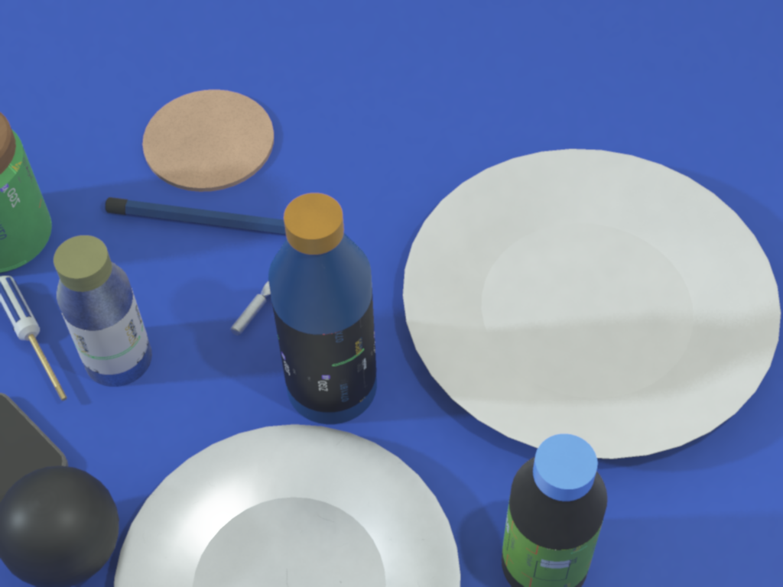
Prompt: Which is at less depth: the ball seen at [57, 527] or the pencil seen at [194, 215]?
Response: The ball

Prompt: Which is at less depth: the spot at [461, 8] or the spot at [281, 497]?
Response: The spot at [281, 497]

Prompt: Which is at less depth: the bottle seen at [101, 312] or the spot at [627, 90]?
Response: The bottle seen at [101, 312]

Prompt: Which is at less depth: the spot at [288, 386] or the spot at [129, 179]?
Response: The spot at [288, 386]

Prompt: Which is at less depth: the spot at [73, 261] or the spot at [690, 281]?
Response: The spot at [73, 261]

